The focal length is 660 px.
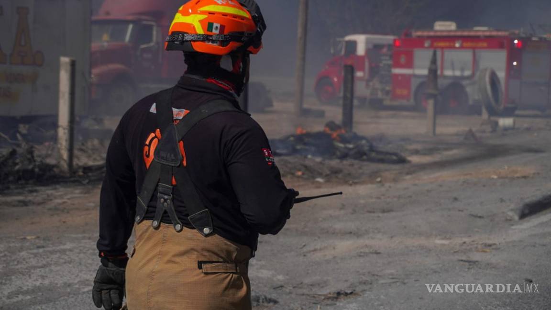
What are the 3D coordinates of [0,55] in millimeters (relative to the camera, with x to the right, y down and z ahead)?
(-4923, -1783, 11852)

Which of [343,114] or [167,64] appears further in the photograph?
[167,64]

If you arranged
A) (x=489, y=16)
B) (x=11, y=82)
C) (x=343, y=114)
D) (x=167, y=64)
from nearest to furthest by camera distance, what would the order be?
(x=11, y=82)
(x=343, y=114)
(x=167, y=64)
(x=489, y=16)

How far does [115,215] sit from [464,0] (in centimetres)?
3791

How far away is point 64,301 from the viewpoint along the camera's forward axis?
4523 mm

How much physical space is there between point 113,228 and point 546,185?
6.96 m

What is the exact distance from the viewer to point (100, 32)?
18.2m

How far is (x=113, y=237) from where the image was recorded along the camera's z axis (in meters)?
2.64

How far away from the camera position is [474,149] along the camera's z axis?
13578 mm

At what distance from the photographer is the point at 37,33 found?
41.5 ft

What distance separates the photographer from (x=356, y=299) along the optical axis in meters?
4.58

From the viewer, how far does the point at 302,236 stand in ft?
21.4

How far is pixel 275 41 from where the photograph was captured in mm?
44500

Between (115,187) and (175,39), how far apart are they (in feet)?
2.10

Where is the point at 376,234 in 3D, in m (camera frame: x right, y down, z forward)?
(0.99, 0.77, 6.48)

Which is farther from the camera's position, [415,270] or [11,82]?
[11,82]

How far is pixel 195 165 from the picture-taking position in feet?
7.46

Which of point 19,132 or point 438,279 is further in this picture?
point 19,132

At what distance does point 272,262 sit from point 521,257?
80.0 inches

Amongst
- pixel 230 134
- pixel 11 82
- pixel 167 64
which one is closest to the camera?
pixel 230 134

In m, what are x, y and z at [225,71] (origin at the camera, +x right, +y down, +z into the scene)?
(-0.18, -0.31, 2.45)

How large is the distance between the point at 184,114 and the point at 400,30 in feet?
118

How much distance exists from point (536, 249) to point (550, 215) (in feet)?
4.87
